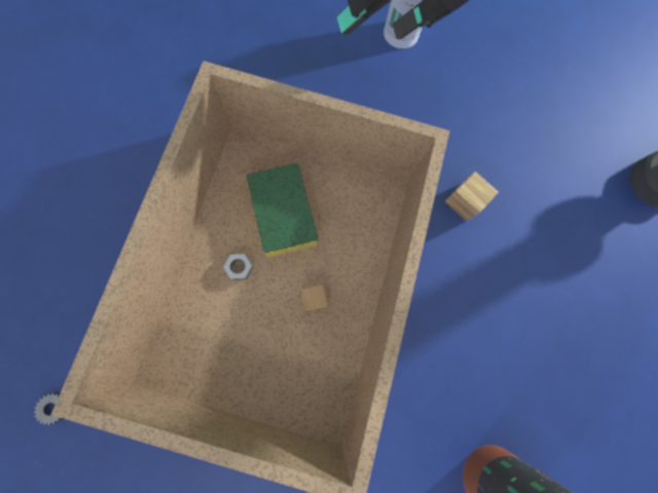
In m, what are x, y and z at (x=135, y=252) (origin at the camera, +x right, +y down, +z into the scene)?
(-0.199, 0.006, 0.369)

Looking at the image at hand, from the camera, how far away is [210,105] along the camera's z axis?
0.441m

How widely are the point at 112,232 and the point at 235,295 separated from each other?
0.632ft

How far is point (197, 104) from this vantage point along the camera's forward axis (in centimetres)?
41.0

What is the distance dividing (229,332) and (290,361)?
0.287 ft

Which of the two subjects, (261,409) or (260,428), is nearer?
(260,428)

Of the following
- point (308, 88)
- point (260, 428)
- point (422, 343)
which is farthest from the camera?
point (308, 88)

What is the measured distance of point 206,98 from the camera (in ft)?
1.396

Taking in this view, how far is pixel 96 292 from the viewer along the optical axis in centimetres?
47.5

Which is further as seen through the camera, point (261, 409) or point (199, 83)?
point (261, 409)

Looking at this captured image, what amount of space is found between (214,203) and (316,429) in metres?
0.329

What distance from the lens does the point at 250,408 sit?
0.450 meters

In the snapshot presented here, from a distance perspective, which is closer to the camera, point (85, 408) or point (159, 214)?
point (85, 408)

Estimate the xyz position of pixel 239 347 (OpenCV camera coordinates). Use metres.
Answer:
(-0.117, 0.131, 0.466)

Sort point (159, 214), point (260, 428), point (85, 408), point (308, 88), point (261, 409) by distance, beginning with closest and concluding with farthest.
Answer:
point (85, 408), point (159, 214), point (260, 428), point (261, 409), point (308, 88)

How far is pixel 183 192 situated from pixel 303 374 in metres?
0.273

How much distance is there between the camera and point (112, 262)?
0.484 meters

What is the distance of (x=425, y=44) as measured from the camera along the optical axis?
586 millimetres

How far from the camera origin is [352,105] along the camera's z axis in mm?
419

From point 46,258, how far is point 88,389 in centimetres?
22.5

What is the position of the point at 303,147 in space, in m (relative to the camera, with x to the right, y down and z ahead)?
(-0.037, -0.146, 0.528)

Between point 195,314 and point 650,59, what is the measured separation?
2.722 ft

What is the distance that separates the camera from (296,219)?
47.1 cm
